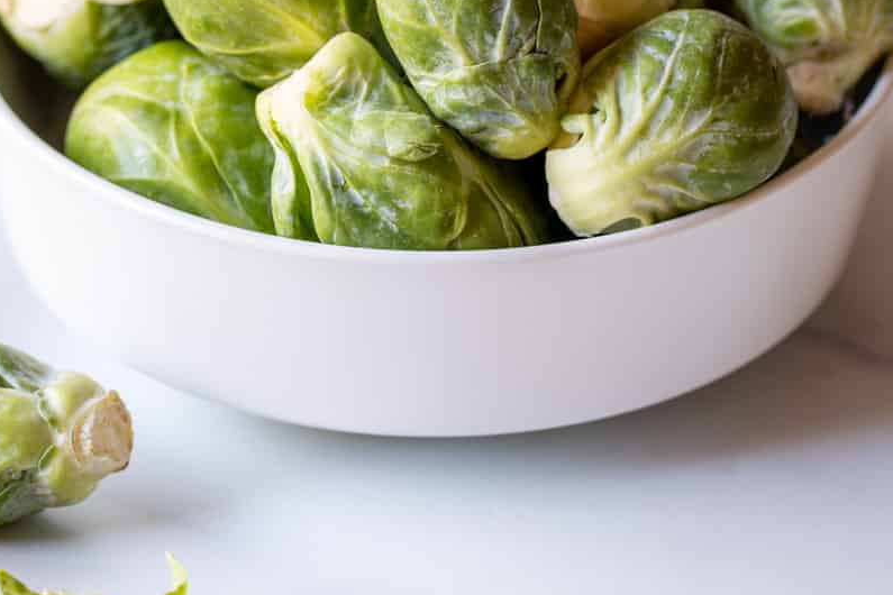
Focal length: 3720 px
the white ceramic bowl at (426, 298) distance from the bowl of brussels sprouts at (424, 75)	3.5 cm
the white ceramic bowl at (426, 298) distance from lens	58.7 cm
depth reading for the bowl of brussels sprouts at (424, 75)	59.0 cm
